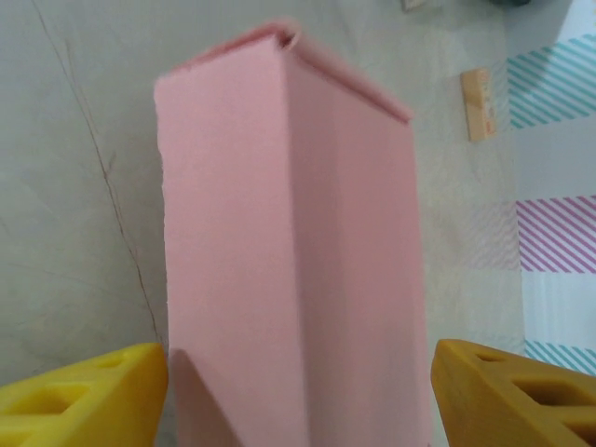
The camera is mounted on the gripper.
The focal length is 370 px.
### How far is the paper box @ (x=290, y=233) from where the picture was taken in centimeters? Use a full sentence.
From the viewpoint of this photo, the paper box @ (x=290, y=233) is 7.8 centimeters away.

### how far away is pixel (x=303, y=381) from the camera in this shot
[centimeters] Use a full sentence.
The distance from the camera to pixel (x=303, y=381) is 7.9 centimeters.

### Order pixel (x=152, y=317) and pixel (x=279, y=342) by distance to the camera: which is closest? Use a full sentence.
Measured from the camera, the closer of pixel (x=152, y=317) and pixel (x=279, y=342) is pixel (x=279, y=342).

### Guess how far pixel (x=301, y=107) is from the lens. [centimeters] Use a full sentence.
Relative to the camera, pixel (x=301, y=107) sits at a depth of 8.3 centimeters.

